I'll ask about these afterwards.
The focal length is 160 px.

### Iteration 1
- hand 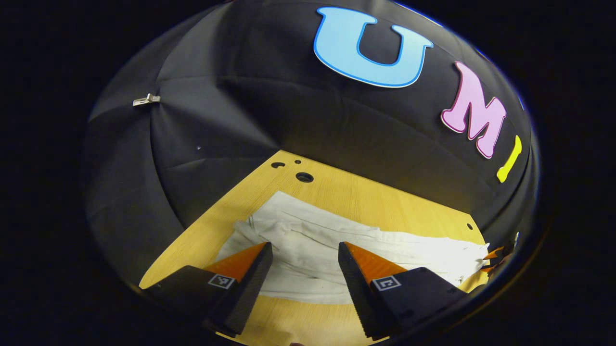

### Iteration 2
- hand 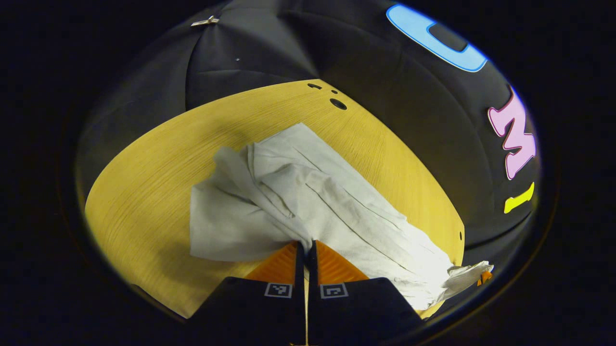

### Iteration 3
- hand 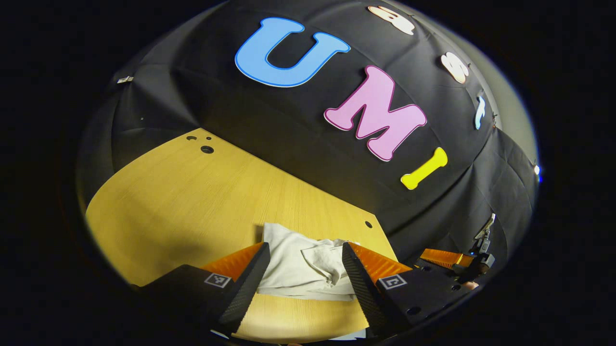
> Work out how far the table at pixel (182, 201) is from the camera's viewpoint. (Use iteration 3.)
11.0 in
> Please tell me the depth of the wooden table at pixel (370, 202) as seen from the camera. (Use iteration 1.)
17.0 in
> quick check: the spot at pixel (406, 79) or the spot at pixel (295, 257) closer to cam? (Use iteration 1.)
The spot at pixel (295, 257)
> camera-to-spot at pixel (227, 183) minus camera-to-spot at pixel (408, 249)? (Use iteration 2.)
-2.2 in
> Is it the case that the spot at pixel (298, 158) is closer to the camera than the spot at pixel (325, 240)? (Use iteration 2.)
No
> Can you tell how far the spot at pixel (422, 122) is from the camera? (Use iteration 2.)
14.3 in
